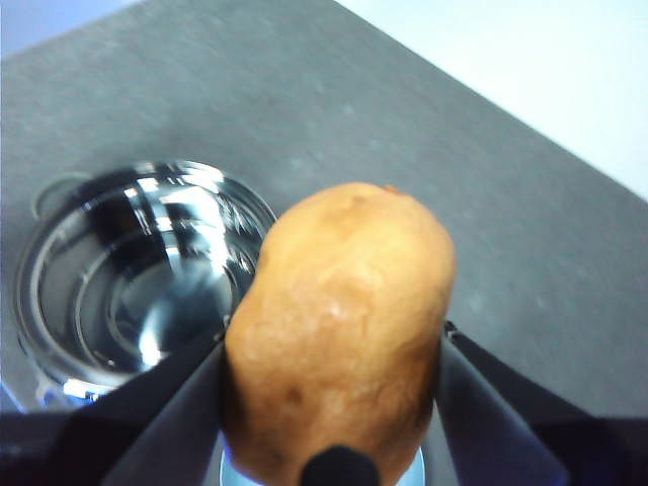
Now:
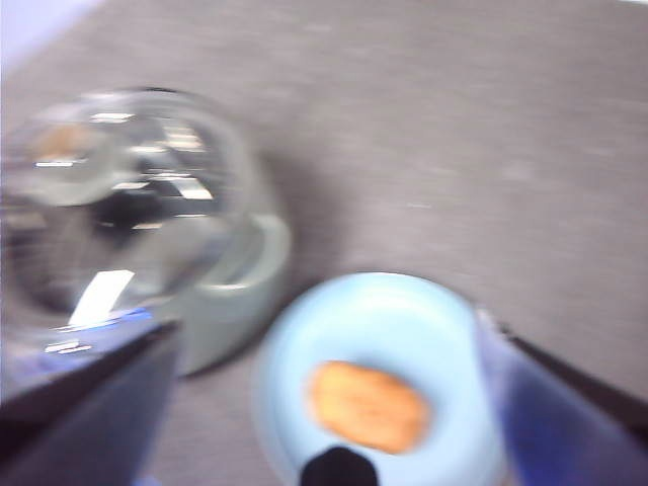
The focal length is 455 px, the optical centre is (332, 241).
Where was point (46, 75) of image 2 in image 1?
[72, 65]
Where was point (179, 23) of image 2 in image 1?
[215, 55]
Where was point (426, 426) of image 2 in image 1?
on the gripper
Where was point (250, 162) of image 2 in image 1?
hidden
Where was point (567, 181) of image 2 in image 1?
[511, 323]
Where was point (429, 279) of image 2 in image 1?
hidden
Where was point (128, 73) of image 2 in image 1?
[156, 92]
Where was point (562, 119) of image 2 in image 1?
[520, 265]
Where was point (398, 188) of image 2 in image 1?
hidden
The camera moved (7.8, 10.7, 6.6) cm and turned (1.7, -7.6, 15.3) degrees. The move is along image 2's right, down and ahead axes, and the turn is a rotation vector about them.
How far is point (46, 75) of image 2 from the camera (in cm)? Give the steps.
Match in image 1: (72, 65)
Lens distortion: small
With the camera's turn undone = (72, 65) rotated by (-1.7, 7.6, -15.3) degrees = (116, 153)
Shift in y = 153 - 75 = 78 px
Pixels from centre = 153 - 241 = -88 px
Depth = (focal length · move down - pixels from centre · move ahead) / shift = (455 · 10.7 - (-88) · 6.6) / 78 = (4868.5 - (-580.8)) / 78 = 5449.3 / 78 = 69.9 cm
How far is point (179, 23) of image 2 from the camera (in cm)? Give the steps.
Match in image 1: (215, 55)
Lens distortion: small
With the camera's turn undone = (215, 55) rotated by (-1.7, 7.6, -15.3) degrees = (237, 104)
Shift in y = 104 - 23 = 81 px
Pixels from centre = 104 - 241 = -137 px
Depth = (focal length · move down - pixels from centre · move ahead) / shift = (455 · 10.7 - (-137) · 6.6) / 81 = (4868.5 - (-904.2)) / 81 = 5772.7 / 81 = 71.3 cm
